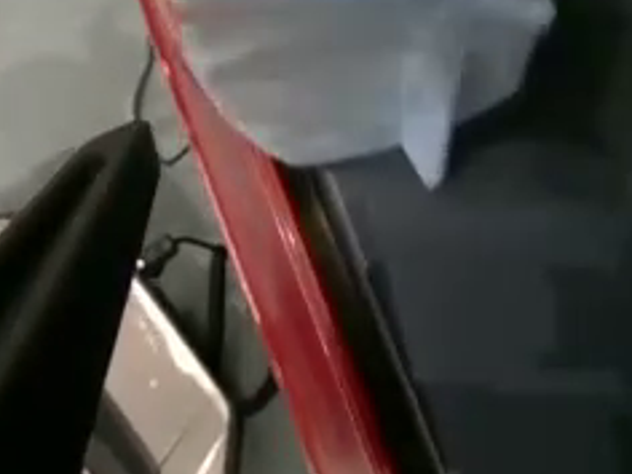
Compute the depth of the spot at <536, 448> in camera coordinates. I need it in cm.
~20.7 centimeters
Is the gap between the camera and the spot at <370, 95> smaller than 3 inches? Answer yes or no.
no
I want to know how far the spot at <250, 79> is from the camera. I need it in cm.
~16.8 centimeters
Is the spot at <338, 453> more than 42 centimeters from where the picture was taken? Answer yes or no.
no
